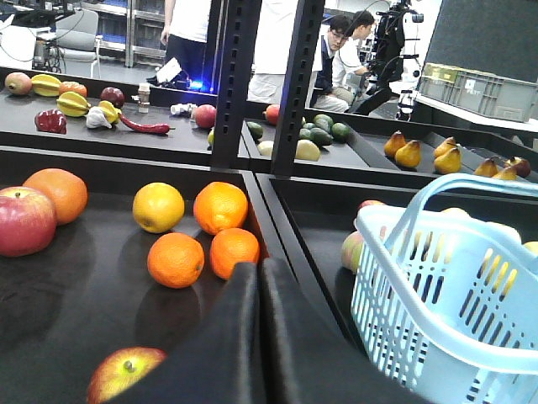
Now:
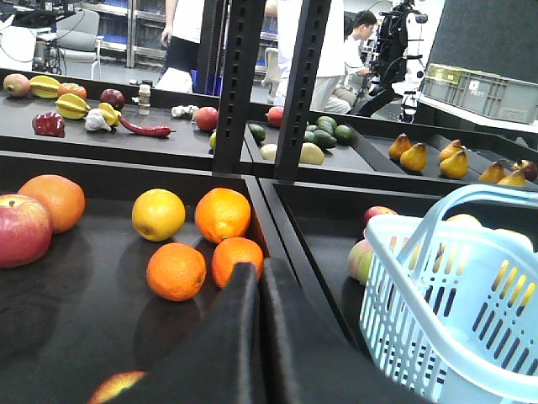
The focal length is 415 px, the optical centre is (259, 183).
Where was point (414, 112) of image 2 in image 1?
[410, 111]
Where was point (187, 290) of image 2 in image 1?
[185, 278]
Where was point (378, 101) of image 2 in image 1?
[375, 100]
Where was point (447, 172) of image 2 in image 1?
[441, 168]
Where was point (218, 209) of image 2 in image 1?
[216, 202]
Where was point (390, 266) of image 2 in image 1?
[379, 254]
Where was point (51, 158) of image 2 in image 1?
[54, 153]
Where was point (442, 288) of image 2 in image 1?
[430, 276]
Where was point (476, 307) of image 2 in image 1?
[462, 294]
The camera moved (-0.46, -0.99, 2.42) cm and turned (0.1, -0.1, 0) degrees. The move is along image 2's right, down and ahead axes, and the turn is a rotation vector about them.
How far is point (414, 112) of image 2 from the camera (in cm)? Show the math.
Same point in image 1: (410, 111)
Lens distortion: small
With the camera's turn undone = (410, 111) rotated by (-0.1, 0.1, 0) degrees = (411, 112)
Disparity in x = 411 - 414 = -3 px, too small to triangulate
Estimated depth ≈ 246.3 cm
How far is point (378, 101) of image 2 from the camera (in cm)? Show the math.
Same point in image 1: (375, 100)
Lens distortion: small
With the camera's turn undone = (375, 100) rotated by (-0.1, 0.1, 0) degrees = (376, 101)
Disparity in x = 376 - 378 = -2 px, too small to triangulate
Estimated depth ≈ 266.6 cm
